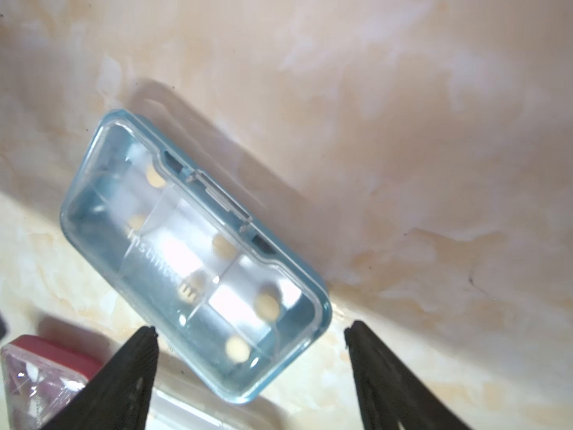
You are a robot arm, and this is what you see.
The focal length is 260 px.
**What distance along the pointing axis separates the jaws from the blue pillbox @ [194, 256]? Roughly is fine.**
About 41 mm.

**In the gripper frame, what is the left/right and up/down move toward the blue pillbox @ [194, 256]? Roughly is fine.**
Left by 30 mm, then up by 3 mm.

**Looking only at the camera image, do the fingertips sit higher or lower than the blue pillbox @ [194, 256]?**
Lower.

